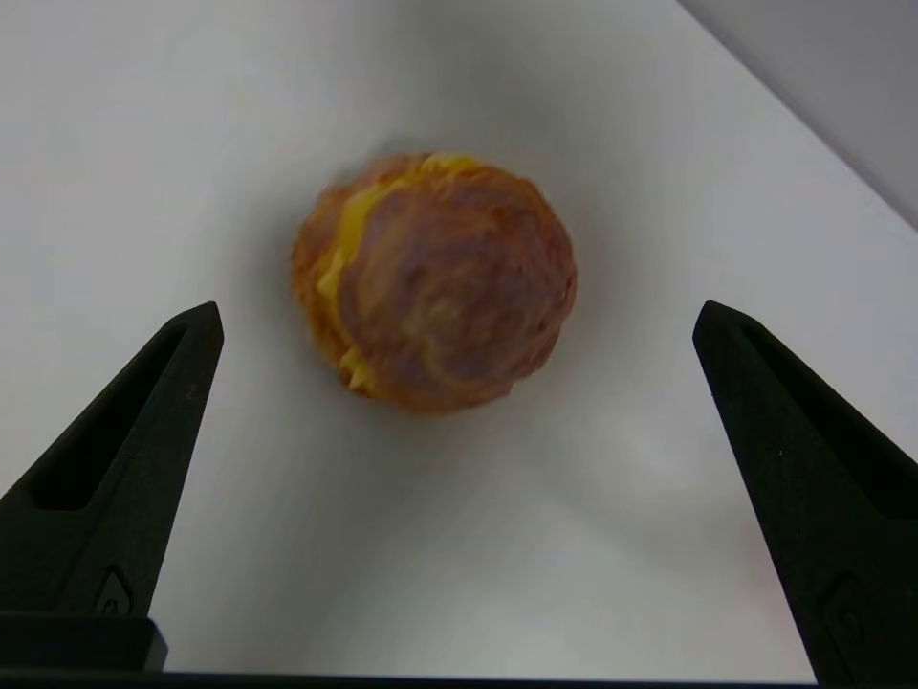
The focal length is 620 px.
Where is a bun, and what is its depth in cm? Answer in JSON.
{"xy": [436, 283], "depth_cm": 14.5}
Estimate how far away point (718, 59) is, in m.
0.220
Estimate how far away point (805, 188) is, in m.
0.218
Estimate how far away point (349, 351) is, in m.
0.159
